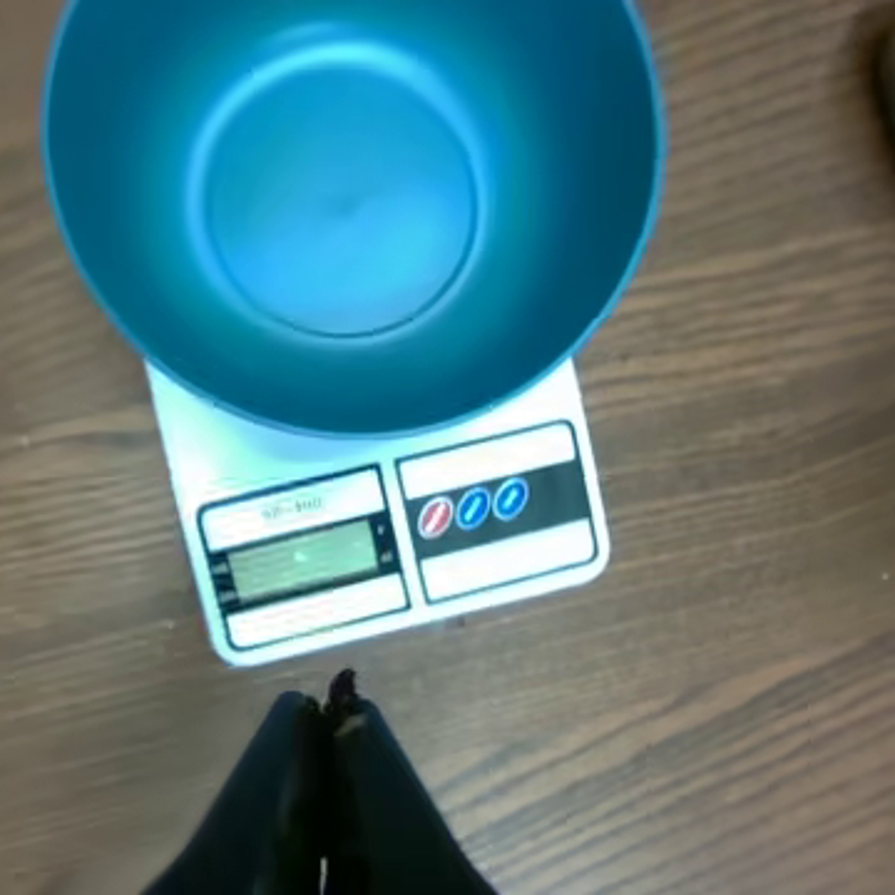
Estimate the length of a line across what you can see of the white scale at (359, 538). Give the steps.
True size: about 15.2 cm
Opposite edges: (182, 521), (587, 440)
Size in the image = sqrt((587 - 182)^2 + (521 - 440)^2) = 413 px
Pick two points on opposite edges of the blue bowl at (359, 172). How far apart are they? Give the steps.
True size: about 16.1 cm
Opposite edges: (58, 217), (655, 217)
Size in the image = 655 - 58 = 597 px
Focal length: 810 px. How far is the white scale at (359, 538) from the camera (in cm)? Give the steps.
Distance = focal length * true size / size in the image = 810 * 15.2 / 413 = 29.8 cm
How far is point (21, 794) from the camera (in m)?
0.304
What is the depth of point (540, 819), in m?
0.316
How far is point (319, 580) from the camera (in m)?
0.296
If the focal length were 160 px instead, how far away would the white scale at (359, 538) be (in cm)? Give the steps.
Distance = focal length * true size / size in the image = 160 * 15.2 / 413 = 5.9 cm
